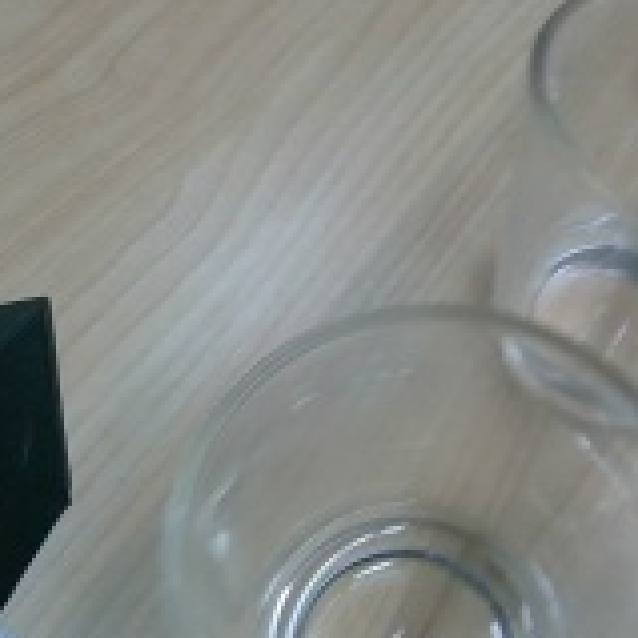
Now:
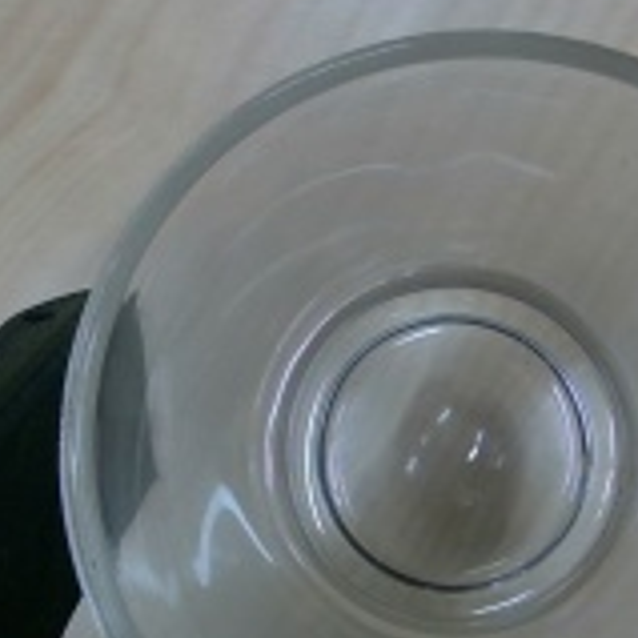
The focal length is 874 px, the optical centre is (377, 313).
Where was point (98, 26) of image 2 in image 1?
[94, 41]
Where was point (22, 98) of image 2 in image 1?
[27, 78]
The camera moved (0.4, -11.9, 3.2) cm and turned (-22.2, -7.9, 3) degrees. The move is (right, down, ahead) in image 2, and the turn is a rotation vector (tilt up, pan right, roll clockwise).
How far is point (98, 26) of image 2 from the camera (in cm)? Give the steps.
Match in image 1: (94, 41)
Lens distortion: small
With the camera's turn undone = (94, 41) rotated by (22.2, 7.9, -3) degrees = (150, -368)
Shift in y = -368 - 26 = -394 px
Pixels from centre = -368 - 313 = -681 px
Depth = (focal length * move down - pixels from centre * move ahead) / shift = (874 * (-11.9) - (-681) * 3.2) / (-394) = (-10400.6 - (-2179.2)) / (-394) = -8221.4 / (-394) = 20.9 cm
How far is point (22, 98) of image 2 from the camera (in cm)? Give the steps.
Match in image 1: (27, 78)
Lens distortion: small
With the camera's turn undone = (27, 78) rotated by (22.2, 7.9, -3) degrees = (84, -306)
Shift in y = -306 - 98 = -404 px
Pixels from centre = -306 - 313 = -619 px
Depth = (focal length * move down - pixels from centre * move ahead) / shift = (874 * (-11.9) - (-619) * 3.2) / (-404) = (-10400.6 - (-1980.8)) / (-404) = -8419.8 / (-404) = 20.8 cm
